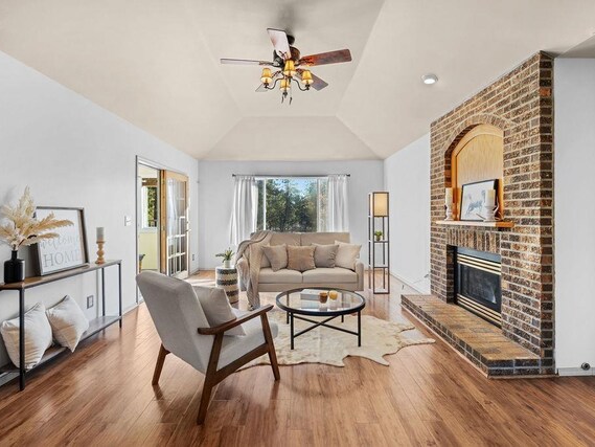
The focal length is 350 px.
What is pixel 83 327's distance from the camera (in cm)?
299

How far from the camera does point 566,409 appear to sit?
2.23m

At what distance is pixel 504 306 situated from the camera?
3.10 m

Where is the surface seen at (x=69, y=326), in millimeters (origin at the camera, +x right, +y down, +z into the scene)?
(-1888, 849, 2865)

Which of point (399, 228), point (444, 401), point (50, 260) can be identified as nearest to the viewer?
point (444, 401)

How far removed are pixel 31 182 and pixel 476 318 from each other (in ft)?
14.1

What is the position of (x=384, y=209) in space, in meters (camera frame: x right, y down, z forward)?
(1.38, -0.22, 5.58)

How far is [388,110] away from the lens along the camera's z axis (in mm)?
4850

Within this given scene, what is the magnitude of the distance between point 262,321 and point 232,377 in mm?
524

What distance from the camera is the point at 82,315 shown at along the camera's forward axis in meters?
3.05

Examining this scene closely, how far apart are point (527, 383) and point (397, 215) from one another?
4201 mm

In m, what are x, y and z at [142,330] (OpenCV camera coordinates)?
(-1.66, 1.15, 3.73)

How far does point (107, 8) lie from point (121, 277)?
286 cm

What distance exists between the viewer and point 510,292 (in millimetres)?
3010

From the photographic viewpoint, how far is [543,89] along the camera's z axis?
2676 mm

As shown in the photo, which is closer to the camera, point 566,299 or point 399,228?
point 566,299

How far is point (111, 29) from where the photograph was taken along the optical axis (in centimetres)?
279

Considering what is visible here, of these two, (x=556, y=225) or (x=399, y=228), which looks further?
(x=399, y=228)

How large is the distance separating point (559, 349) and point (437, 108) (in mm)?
2829

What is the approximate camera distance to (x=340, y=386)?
2.51m

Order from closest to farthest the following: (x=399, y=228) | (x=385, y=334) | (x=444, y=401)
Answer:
(x=444, y=401) < (x=385, y=334) < (x=399, y=228)

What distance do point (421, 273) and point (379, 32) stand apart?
3490 millimetres

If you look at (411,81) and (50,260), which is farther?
(411,81)
